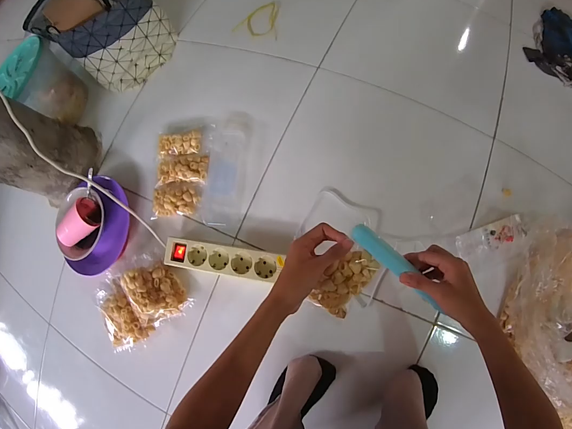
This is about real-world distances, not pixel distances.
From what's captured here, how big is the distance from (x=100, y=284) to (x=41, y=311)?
0.27 metres

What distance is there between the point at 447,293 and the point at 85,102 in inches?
36.22

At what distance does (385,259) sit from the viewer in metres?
0.37

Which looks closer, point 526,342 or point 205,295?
point 526,342

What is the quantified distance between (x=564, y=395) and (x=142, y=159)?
0.95 meters

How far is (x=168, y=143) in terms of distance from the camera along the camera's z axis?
0.66 m

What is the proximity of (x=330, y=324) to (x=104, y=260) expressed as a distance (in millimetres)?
482

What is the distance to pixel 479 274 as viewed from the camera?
1.683ft

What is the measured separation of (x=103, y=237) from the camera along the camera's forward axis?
634mm

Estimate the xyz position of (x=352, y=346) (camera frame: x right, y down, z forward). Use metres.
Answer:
(0.116, 0.229, 0.537)

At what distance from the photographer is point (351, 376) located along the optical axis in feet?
1.72

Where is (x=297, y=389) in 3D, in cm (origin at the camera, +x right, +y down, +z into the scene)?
(1.4, 21.1, 36.0)

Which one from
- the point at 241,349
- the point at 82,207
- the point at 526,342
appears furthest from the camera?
the point at 82,207

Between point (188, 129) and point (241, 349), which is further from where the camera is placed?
point (188, 129)

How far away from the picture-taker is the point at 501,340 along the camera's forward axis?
0.28 meters

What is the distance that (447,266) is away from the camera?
34.6 cm

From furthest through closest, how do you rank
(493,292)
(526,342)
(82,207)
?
1. (82,207)
2. (493,292)
3. (526,342)

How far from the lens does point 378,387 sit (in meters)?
0.52

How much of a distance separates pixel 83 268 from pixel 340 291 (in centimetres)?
57.5

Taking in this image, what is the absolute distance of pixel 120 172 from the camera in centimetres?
68.1

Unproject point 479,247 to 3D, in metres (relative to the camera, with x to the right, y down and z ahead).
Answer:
(0.346, 0.050, 0.516)

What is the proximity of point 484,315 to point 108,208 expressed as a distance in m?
0.70
